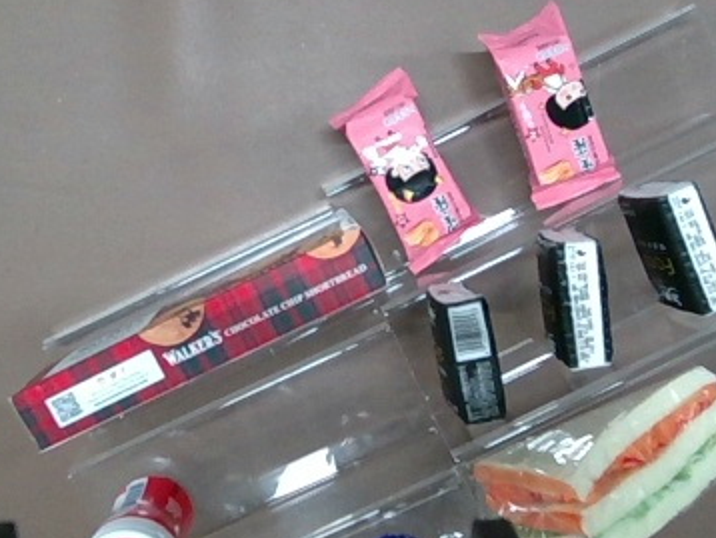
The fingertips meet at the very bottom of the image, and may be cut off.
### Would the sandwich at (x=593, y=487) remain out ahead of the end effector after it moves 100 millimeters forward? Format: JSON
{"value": true}

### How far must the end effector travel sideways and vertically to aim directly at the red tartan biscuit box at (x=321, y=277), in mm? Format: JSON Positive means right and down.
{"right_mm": 20, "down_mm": -6}

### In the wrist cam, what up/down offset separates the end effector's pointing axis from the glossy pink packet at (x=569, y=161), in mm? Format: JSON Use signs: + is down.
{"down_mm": -75}

